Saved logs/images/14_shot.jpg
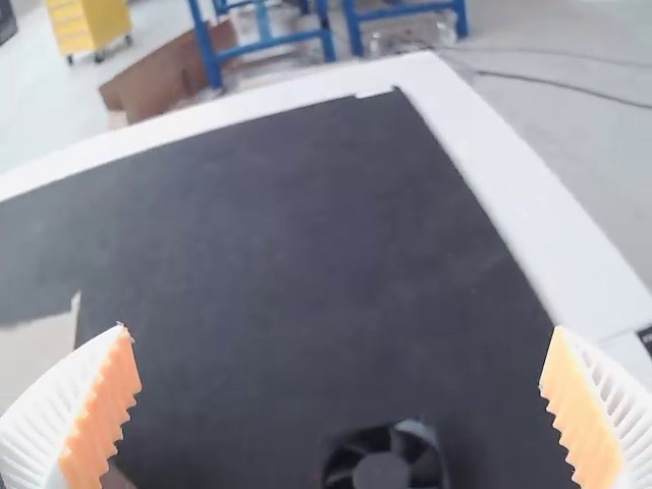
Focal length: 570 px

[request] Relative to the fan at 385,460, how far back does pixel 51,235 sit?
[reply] 38.8 centimetres farther.
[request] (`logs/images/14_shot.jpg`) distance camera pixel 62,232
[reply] Roughly 78.2 centimetres from the viewpoint.
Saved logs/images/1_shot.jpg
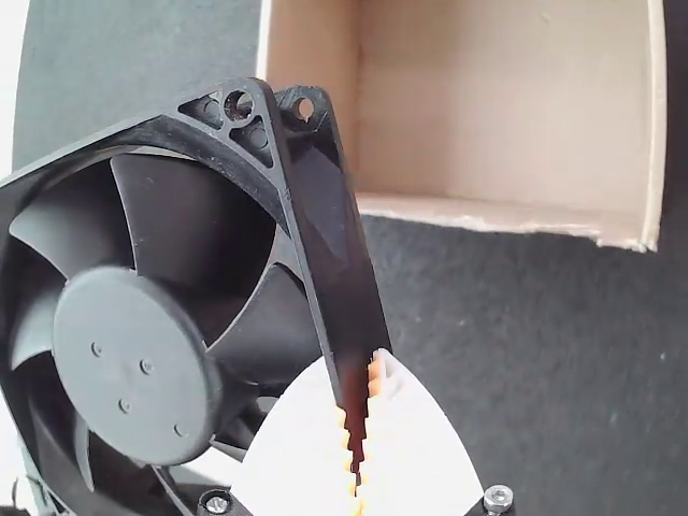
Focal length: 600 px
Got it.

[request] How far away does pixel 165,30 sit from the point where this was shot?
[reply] Close to 39.1 centimetres.
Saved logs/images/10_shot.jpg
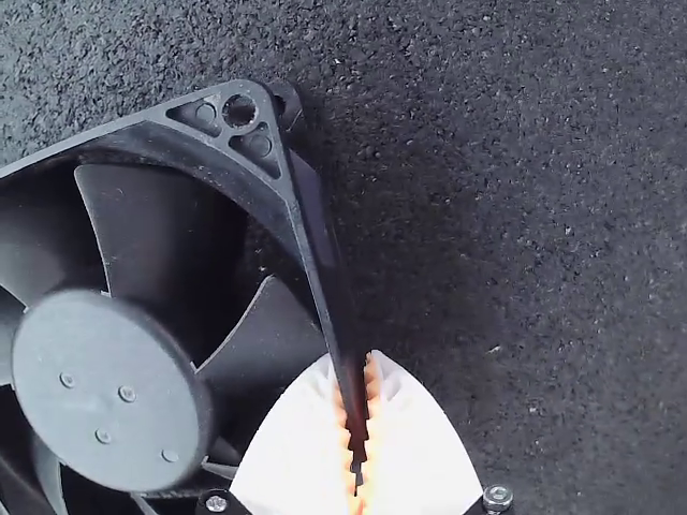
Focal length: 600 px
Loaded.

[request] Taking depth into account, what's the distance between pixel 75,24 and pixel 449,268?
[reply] ~9.7 centimetres
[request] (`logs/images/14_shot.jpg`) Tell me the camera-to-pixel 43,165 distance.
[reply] 101.3 centimetres, roughly.
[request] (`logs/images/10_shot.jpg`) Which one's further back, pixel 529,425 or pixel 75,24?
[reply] Pixel 529,425.
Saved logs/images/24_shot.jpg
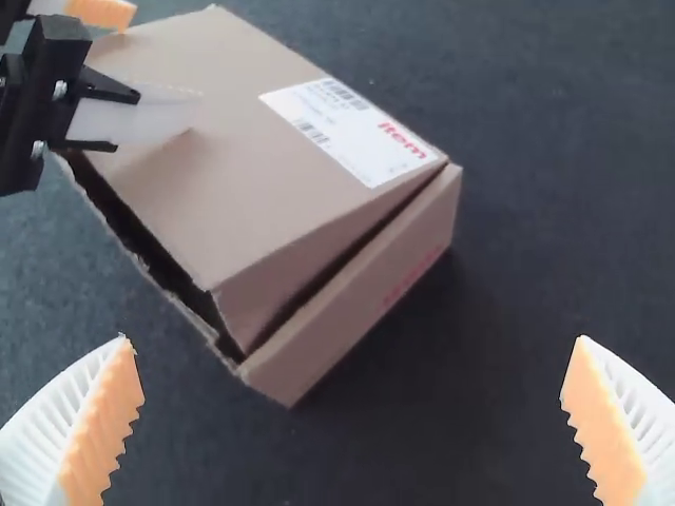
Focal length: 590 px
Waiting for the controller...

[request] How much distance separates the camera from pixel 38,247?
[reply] Depth: 35.0 centimetres.
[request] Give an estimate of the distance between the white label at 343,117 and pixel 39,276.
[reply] 23.7 centimetres
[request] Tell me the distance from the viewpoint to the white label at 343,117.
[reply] Looks like 24.8 centimetres.
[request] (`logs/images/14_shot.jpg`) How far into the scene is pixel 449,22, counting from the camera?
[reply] Roughly 326.1 centimetres.
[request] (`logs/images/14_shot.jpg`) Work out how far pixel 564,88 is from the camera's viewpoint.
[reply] Maybe 267.7 centimetres.
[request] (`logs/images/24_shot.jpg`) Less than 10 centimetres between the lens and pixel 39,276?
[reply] Nope.
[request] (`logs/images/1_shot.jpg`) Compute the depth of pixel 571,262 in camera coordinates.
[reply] Depth: 28.6 centimetres.
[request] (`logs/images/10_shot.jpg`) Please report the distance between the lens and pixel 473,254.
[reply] Estimated at 11.7 centimetres.
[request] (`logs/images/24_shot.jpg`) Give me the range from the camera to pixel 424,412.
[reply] I'd say 28.9 centimetres.
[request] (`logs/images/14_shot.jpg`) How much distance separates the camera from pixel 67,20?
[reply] It's roughly 400.7 centimetres from the lens.
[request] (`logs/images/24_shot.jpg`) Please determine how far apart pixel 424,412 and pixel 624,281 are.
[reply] Around 14.0 centimetres, point to point.
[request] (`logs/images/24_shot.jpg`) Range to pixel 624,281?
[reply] About 30.4 centimetres from the camera.
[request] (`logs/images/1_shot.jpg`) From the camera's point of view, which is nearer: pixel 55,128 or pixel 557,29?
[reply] Pixel 557,29, it seems.
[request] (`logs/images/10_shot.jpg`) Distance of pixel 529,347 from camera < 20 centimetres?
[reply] Yep.
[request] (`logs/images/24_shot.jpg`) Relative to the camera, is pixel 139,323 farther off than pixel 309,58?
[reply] Nope.
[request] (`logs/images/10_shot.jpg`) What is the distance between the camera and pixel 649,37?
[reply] I'd say 10.1 centimetres.
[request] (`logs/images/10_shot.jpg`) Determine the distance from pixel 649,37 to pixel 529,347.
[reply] Roughly 7.4 centimetres in a straight line.
